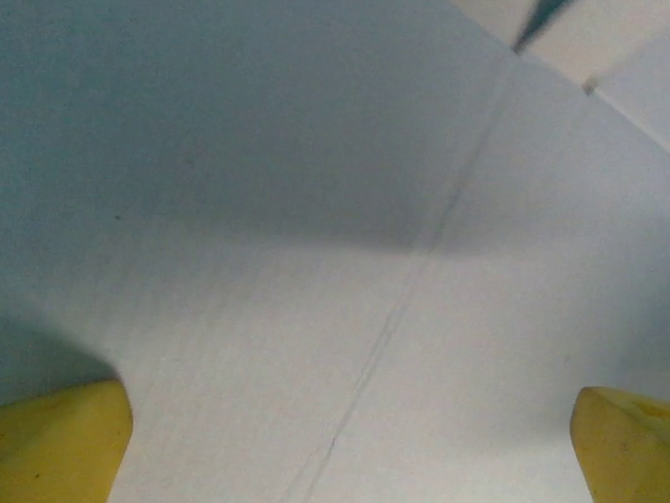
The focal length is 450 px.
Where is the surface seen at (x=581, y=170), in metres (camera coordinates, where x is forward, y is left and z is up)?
(0.124, -0.070, 0.023)

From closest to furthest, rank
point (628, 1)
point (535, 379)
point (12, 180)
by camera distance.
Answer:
point (12, 180) → point (628, 1) → point (535, 379)

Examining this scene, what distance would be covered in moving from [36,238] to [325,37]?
66 mm

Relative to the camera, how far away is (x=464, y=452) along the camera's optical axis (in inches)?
5.82

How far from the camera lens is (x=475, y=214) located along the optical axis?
116 millimetres

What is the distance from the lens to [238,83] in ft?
0.28

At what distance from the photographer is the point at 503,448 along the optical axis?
0.15 m

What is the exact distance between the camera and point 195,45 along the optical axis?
3.13 inches

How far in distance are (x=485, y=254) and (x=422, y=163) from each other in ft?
0.11

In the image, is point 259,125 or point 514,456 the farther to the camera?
point 514,456

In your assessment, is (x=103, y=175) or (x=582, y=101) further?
(x=582, y=101)

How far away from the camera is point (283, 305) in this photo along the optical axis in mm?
104

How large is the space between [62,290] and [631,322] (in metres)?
0.18

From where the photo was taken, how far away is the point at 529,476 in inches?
6.61

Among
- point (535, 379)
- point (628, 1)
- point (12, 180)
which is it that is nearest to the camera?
point (12, 180)

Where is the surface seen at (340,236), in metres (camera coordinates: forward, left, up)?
(0.104, -0.001, 0.003)

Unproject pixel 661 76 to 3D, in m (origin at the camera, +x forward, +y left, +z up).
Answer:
(0.123, -0.092, 0.050)

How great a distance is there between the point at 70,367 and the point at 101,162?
0.141 ft

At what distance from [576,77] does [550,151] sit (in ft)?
0.06

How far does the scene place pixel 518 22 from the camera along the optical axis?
0.331 feet

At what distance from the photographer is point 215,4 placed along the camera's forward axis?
78mm

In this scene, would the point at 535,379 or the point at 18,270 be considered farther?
the point at 535,379

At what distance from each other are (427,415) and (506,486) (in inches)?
2.35
